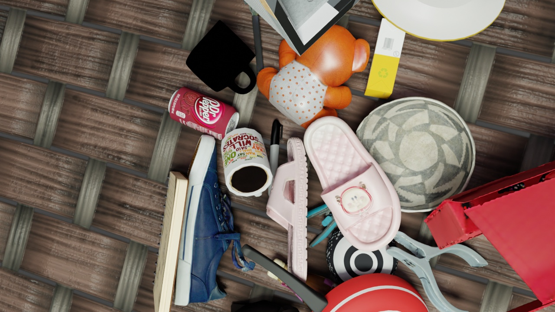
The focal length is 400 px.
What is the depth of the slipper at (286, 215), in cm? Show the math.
Edge pixels: (290, 137), (290, 273)
Physical span across the line of sight ≈ 22.1 cm
Span in pixels = 273 - 137 = 136 px
Distance from the camera = focal length × physical span / span in pixels = 400 × 22.1 / 136 = 65.0 cm
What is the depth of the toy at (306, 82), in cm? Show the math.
Edge pixels: (347, 29), (284, 115)
Physical span across the line of sight ≈ 17.8 cm
Span in pixels = √((347 - 284)² + (115 - 29)²) = 107 px
Distance from the camera = focal length × physical span / span in pixels = 400 × 17.8 / 107 = 66.5 cm
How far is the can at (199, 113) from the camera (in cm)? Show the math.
Edge pixels: (169, 99), (236, 127)
Physical span across the line of sight ≈ 12.7 cm
Span in pixels = √((236 - 169)² + (127 - 99)²) = 73 px
Distance from the camera = focal length × physical span / span in pixels = 400 × 12.7 / 73 = 69.6 cm
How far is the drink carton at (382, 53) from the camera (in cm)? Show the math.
Edge pixels: (393, 25), (377, 97)
Physical span across the line of sight ≈ 12.3 cm
Span in pixels = √((393 - 377)² + (97 - 25)²) = 74 px
Distance from the camera = focal length × physical span / span in pixels = 400 × 12.3 / 74 = 66.5 cm
